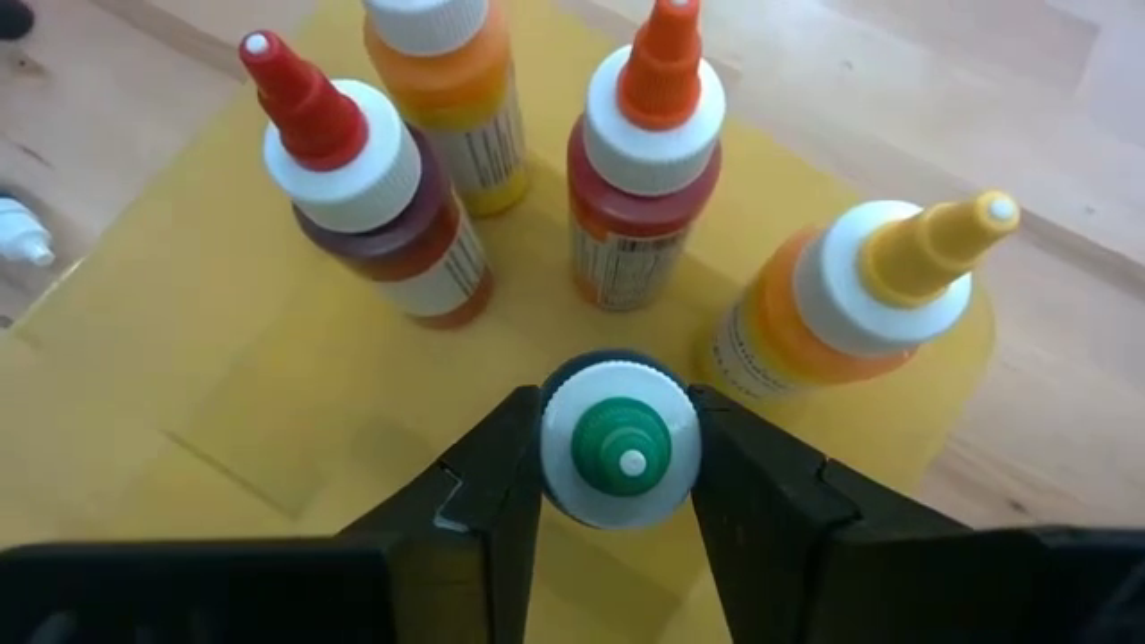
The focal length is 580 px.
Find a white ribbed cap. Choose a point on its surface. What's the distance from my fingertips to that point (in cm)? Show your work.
Where the fingertips would meet: at (625, 416), depth ≈ 10.9 cm
White ribbed cap: at (423, 27), depth ≈ 12.2 cm
Ahead = object depth - fingertip depth = 12.2 - 10.9 = 1.3 cm
Right of the fingertips ≈ -4.1 cm
Down from the fingertips ≈ -8.0 cm
Distance = √(ahead² + right² + down²) = √(1.3² + (-4.1)² + (-8.0)²) = 9.1 cm
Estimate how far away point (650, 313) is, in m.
0.201
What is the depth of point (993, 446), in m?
0.188
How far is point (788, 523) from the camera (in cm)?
7.0
